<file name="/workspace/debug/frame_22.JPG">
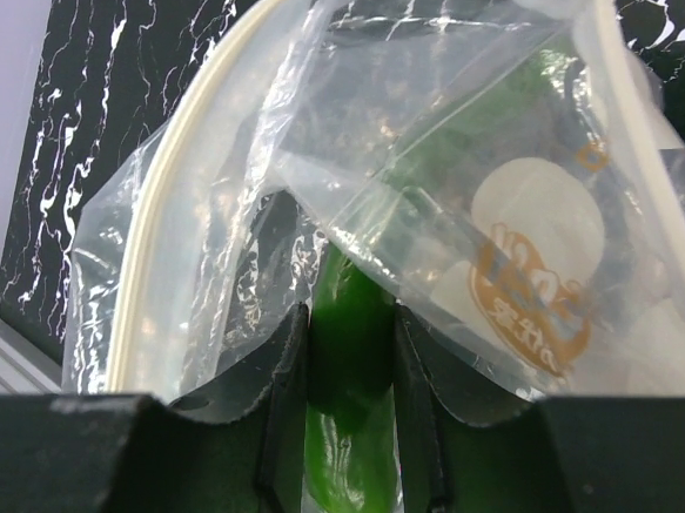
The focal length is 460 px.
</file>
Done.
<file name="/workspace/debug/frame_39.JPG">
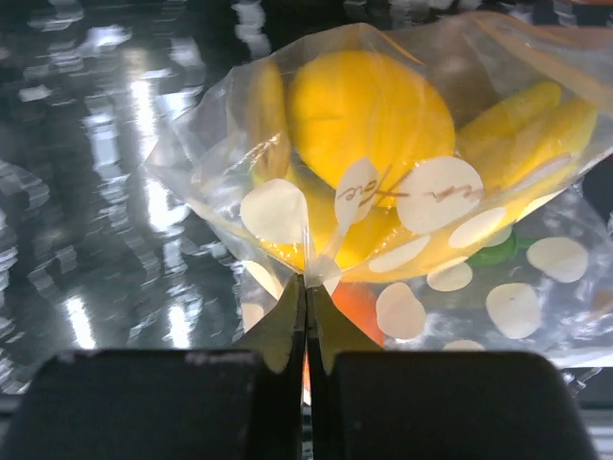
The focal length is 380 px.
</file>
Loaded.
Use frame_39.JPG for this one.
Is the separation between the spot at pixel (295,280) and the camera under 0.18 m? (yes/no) Yes.
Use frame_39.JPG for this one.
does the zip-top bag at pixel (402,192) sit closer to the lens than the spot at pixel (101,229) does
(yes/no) Yes.
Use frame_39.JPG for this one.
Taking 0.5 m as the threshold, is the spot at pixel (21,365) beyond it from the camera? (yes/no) No.
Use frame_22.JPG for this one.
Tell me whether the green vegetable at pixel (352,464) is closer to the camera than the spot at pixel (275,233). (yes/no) Yes.
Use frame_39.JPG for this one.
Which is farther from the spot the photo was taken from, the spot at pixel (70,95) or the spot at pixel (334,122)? The spot at pixel (70,95) sits farther back.
